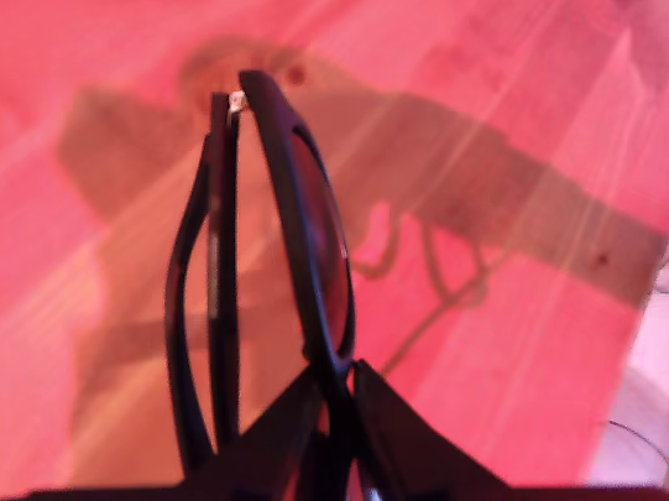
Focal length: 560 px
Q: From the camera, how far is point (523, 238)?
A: roughly 29.4cm
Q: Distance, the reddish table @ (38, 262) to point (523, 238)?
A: roughly 22.6cm
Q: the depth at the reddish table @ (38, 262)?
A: roughly 19.9cm
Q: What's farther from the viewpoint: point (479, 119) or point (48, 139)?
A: point (479, 119)
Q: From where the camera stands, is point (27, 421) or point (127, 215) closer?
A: point (27, 421)
